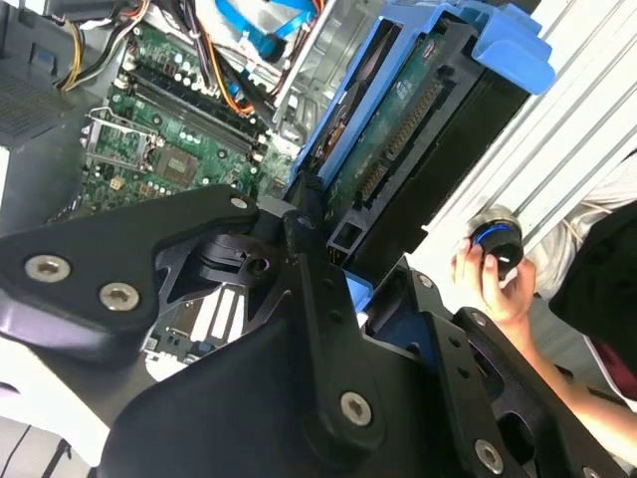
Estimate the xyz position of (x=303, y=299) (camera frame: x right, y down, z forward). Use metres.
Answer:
(-0.003, 0.013, 0.082)

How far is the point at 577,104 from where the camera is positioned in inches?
16.55

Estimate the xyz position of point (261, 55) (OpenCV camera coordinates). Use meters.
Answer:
(-0.047, -0.154, 0.334)

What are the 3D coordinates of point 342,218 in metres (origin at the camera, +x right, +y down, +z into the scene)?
(0.008, -0.005, 0.115)

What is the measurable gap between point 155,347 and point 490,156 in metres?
0.419

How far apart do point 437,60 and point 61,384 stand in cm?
10.4

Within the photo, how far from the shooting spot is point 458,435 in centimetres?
6.8

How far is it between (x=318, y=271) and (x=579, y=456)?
66 millimetres

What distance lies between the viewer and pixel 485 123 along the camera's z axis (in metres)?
0.098

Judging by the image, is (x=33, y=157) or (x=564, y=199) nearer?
(x=33, y=157)

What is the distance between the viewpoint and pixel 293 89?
392mm

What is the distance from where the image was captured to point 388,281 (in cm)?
12.7

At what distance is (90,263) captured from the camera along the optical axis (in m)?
0.070

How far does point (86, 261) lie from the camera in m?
0.069

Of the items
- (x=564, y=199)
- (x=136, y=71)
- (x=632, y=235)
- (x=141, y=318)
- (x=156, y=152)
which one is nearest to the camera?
(x=141, y=318)

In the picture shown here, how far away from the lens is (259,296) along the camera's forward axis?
0.362 ft

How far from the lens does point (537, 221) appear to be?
499mm

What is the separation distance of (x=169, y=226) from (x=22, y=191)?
13.15 inches

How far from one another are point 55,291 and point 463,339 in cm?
8.7

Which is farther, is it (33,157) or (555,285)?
(555,285)

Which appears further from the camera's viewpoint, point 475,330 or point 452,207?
point 452,207

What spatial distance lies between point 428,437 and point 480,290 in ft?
1.430

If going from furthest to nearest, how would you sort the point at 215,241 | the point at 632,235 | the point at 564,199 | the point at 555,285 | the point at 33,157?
the point at 555,285, the point at 632,235, the point at 564,199, the point at 33,157, the point at 215,241
